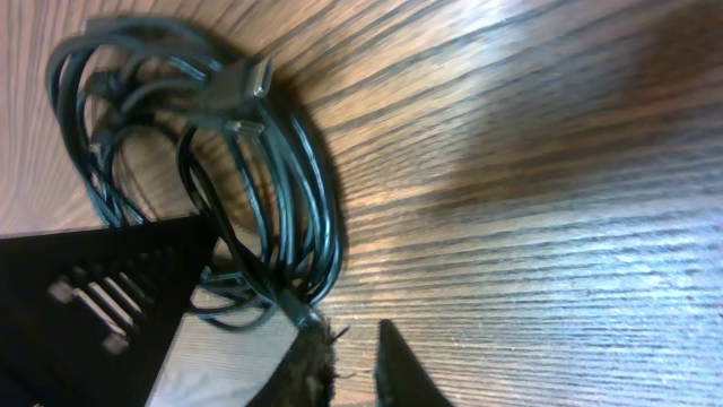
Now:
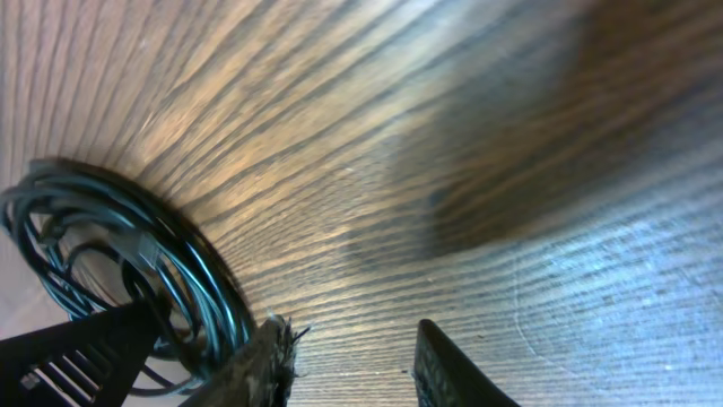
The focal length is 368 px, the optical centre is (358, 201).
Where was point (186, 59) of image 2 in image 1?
out of view
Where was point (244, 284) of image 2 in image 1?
[354, 218]
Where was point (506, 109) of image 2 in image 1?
out of view
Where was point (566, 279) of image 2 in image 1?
out of view
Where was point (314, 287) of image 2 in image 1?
[463, 228]
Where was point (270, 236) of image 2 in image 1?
[421, 154]
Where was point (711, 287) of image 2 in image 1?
out of view
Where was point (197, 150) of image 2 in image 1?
[344, 28]
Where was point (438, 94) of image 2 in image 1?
out of view
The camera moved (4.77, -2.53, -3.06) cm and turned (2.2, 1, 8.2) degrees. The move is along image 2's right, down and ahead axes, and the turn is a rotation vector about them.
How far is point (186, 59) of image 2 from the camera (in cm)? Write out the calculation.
Match in image 1: out of view, so can't triangulate
Estimated depth ≈ 11.5 cm
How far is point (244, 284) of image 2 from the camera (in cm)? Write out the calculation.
Match in image 1: (354, 218)
Lens distortion: small
With the camera's turn undone = (354, 218) rotated by (-2.2, -1, -8.2) degrees = (351, 233)
Parallax in x = 351 - 244 = 107 px
Pixels from centre = 351 - 358 = -7 px
Depth = (focal length · move right - pixels from centre · move ahead) / parallax = (368 · 4.77 - (-7) · (-3.06)) / 107 = (1755.36 - 21.42) / 107 = 1733.94 / 107 = 16.2 cm
